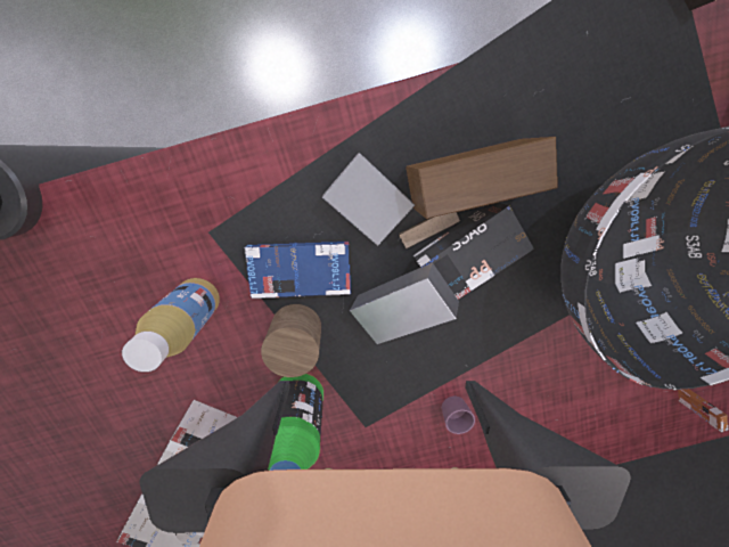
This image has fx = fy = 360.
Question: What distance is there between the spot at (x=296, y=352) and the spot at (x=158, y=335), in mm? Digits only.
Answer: 127

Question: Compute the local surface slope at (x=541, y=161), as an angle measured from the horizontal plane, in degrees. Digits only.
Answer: 0

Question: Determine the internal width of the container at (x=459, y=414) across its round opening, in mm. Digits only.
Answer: 34

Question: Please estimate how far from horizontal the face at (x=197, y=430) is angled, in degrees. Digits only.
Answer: 90

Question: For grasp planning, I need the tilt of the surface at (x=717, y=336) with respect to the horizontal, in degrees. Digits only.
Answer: 71

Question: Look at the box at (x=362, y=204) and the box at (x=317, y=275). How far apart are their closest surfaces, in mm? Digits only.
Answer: 21

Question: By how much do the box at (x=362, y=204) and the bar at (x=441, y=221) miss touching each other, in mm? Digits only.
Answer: 15

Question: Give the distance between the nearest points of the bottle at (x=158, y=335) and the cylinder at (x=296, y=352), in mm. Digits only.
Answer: 62

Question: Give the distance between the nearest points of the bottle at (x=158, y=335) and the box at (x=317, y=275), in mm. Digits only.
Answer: 39

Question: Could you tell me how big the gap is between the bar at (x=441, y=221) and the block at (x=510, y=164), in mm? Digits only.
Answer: 8

